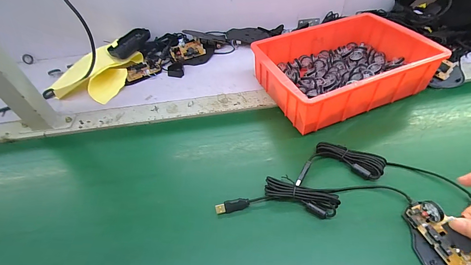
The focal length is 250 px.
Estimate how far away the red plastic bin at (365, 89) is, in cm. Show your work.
Edges: (272, 99), (449, 49)
Physical size ≈ 35.4 cm
Size in pixels = √((449 − 272)² + (99 − 49)²) = 184 px
Distance = focal length × physical size ÷ size in pixels = 250 × 35.4 ÷ 184 = 48.1 cm
